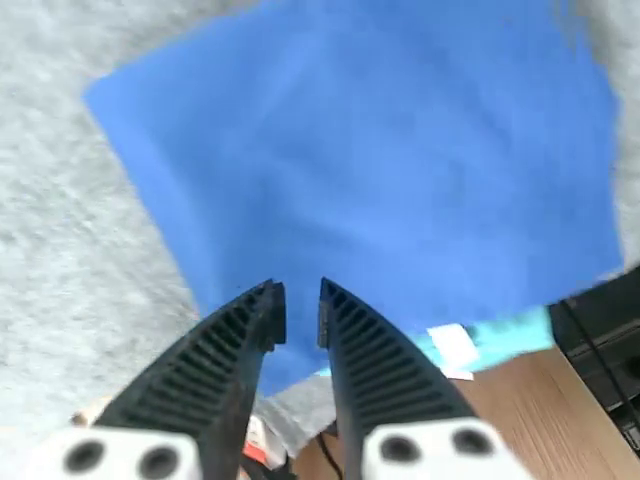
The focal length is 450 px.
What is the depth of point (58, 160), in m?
0.217
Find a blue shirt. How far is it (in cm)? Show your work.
Pixel: (380, 170)
Edge pixels: (161, 231), (610, 86)
Size in pixels = √((610 - 161)² + (231 - 86)²) = 472 px
Actual size ≈ 21.0 cm
Distance from the camera = focal length × actual size / size in pixels = 450 × 21.0 / 472 = 20.0 cm
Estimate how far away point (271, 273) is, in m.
0.230
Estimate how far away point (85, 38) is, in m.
0.193
